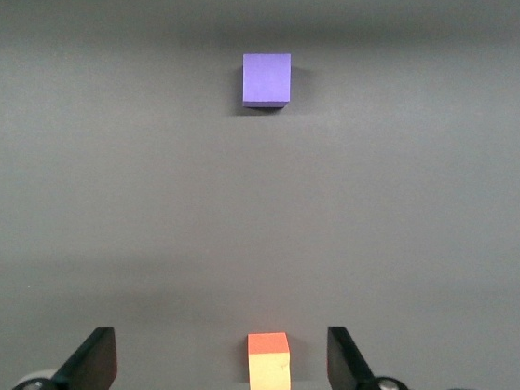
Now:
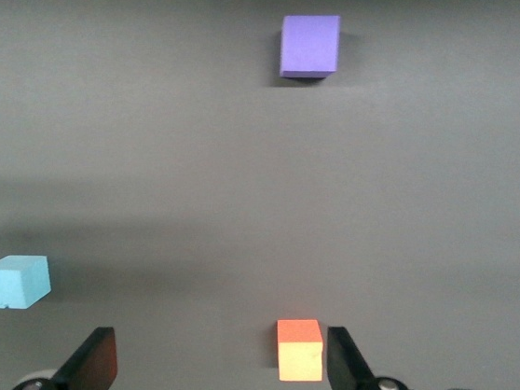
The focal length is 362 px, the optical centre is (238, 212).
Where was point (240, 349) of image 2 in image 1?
[213, 364]
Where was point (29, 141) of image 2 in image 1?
[8, 168]
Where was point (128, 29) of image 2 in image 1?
[103, 65]
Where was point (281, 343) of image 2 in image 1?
[252, 355]
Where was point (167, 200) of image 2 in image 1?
[140, 221]
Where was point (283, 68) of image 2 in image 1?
[244, 99]
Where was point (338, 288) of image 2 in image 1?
[304, 301]
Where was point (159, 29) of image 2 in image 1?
[132, 65]
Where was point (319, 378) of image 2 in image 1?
[288, 388]
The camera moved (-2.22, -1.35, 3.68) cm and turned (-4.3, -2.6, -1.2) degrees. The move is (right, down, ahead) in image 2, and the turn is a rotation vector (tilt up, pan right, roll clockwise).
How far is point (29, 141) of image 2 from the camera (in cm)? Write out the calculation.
Same point in image 1: (8, 168)
Lens distortion: small
With the camera's turn undone = (8, 168) rotated by (4.3, 2.6, 1.2) degrees = (29, 137)
Shift in y = 137 - 141 = -4 px, too small to triangulate
Depth ≈ 51.7 cm
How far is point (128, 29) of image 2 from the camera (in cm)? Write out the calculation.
Same point in image 1: (103, 65)
Lens distortion: small
With the camera's turn undone = (103, 65) rotated by (4.3, 2.6, 1.2) degrees = (121, 32)
Shift in x = 121 - 128 = -7 px, too small to triangulate
Depth ≈ 47.3 cm
